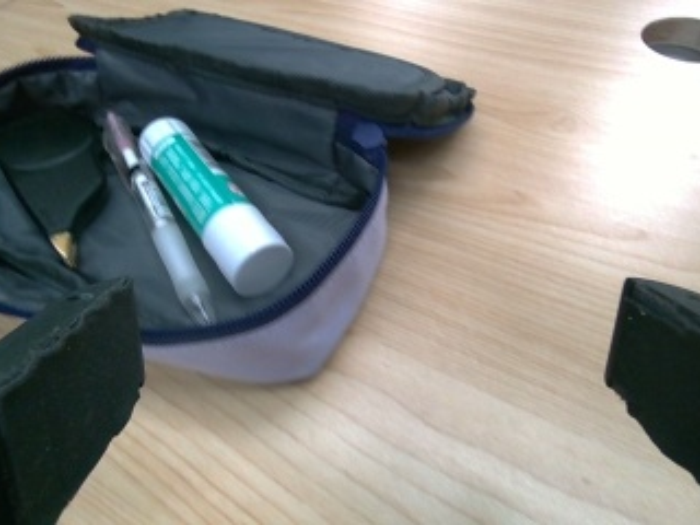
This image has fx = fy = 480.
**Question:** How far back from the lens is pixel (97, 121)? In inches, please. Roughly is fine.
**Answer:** 10 in

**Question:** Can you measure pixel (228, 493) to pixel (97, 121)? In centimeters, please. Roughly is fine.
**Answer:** 21 cm

